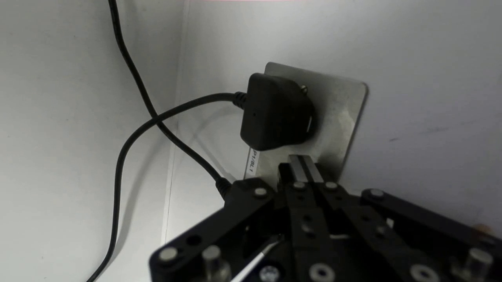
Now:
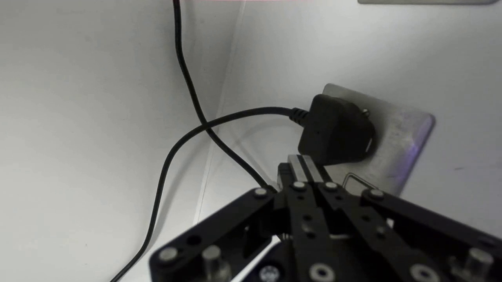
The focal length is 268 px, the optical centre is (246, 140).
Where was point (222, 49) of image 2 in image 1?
[171, 39]
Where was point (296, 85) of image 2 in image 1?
[240, 68]
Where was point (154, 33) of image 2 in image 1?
[89, 23]
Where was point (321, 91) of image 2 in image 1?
[263, 72]
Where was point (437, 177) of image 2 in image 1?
[374, 151]
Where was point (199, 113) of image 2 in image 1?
[149, 107]
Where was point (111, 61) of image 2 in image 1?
[42, 56]
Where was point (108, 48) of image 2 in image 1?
[36, 43]
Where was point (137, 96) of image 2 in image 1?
[79, 93]
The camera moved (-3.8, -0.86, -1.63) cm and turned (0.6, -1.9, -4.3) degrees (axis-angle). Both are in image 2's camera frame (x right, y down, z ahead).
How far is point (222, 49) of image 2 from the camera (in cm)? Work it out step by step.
Same point in image 1: (171, 39)
Lens distortion: small
Corrected for the turn = (171, 39) rotated by (-0.6, 1.9, 4.3) degrees = (188, 38)
Shift in x = 188 − 222 = -34 px
Pixels from centre = 188 − 246 = -58 px
Depth = (focal length × move right − pixels from centre × move ahead) ÷ shift = (268 × (-3.8) − (-58) × (-1.63)) ÷ (-34) = (-1018.4 − 94.54) ÷ (-34) = -1112.94 ÷ (-34) = 32.7 cm
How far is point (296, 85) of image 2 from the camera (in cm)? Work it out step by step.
Same point in image 1: (240, 68)
Lens distortion: small
Corrected for the turn = (240, 68) rotated by (-0.6, 1.9, 4.3) degrees = (254, 71)
Shift in x = 254 − 296 = -42 px
Pixels from centre = 254 − 246 = 8 px
Depth = (focal length × move right − pixels from centre × move ahead) ÷ shift = (268 × (-3.8) − 8 × (-1.63)) ÷ (-42) = (-1018.4 − (-13.04)) ÷ (-42) = -1005.36 ÷ (-42) = 23.9 cm
